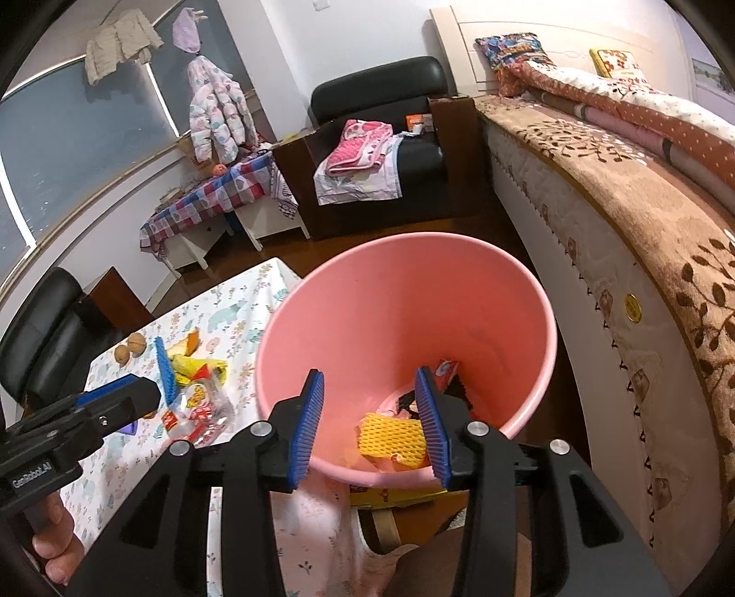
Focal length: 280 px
the surface at column 596, row 292 z-depth = 1.2 feet
the surface at column 296, row 235 range from camera = 5.3 feet
distance from camera to the surface at column 353, row 238 = 4.5 feet
the surface at column 551, row 205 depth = 1.7 feet
farther target (the surface at column 249, row 196, the surface at column 137, row 258) = the surface at column 137, row 258
